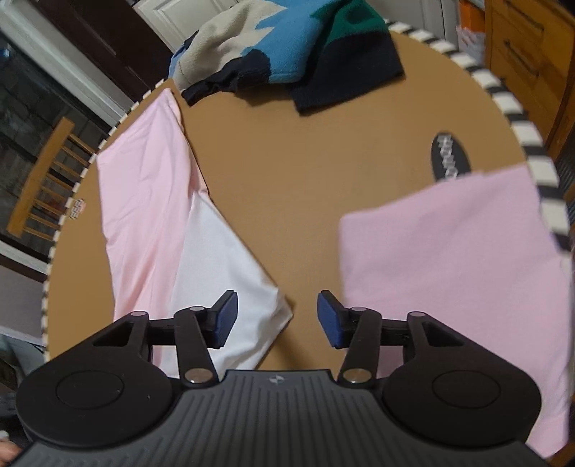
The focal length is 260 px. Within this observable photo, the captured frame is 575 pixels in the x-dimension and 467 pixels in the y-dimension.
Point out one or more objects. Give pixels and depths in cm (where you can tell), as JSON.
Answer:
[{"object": "wooden chair", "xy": [43, 176]}, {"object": "dark oval label", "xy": [449, 158], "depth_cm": 19.1}, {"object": "folded pink cloth", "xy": [449, 259], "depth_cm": 13.5}]

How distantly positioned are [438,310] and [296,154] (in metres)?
0.20

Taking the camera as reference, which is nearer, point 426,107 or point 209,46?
point 426,107

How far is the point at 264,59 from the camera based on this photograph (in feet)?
0.93

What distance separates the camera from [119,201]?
37.9cm

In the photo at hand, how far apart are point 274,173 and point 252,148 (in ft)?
0.17

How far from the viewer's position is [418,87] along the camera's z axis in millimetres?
234

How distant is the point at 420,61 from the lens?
0.25 m

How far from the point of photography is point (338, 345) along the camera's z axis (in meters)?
0.09

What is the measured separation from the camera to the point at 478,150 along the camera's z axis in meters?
0.18

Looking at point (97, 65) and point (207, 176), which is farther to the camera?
point (97, 65)

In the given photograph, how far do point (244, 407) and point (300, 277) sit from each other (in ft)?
0.54

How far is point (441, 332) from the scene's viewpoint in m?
0.07

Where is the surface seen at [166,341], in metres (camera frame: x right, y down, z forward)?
(-0.039, 0.038, 0.084)

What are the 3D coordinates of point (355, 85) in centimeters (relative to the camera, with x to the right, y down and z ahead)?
(8.8, -16.5, 25.8)

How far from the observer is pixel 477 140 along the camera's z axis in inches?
7.25

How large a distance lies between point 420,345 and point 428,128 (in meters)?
0.22

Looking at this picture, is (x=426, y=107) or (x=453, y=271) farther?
(x=426, y=107)
